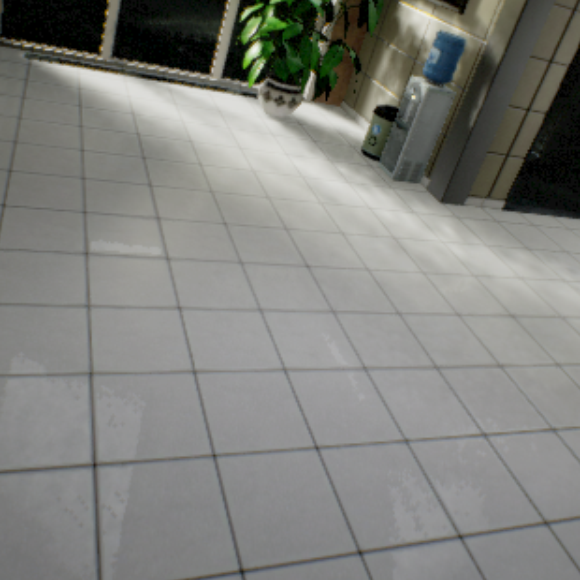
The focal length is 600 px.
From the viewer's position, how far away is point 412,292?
4.42 metres

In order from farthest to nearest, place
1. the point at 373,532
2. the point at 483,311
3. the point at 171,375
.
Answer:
the point at 483,311
the point at 171,375
the point at 373,532

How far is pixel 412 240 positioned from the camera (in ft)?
16.9

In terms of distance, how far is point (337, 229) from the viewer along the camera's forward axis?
16.1 feet

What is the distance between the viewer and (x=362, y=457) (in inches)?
120

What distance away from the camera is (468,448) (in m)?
3.30

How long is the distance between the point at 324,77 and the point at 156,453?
17.8 feet

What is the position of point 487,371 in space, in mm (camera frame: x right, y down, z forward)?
(1231, 465, 3896)

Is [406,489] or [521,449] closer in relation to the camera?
[406,489]

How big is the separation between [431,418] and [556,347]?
59.5 inches

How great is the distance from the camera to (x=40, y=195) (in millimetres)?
4064

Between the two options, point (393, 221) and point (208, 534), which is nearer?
point (208, 534)

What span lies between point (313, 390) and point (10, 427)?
1451 millimetres

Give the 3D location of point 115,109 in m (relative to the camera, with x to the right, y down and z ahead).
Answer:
(-1.73, -1.80, 5.68)

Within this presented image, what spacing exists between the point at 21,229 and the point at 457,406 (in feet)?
9.17

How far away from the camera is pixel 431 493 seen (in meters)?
2.99

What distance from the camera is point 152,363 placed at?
312 cm

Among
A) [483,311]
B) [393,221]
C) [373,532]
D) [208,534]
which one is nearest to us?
[208,534]

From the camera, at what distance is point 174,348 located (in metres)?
3.26

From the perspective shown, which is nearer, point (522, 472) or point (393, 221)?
point (522, 472)

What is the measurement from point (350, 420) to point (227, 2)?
18.5 ft

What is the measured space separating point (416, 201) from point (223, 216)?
2.25 m

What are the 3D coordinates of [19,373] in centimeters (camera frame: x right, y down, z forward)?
(-123, 35, 284)
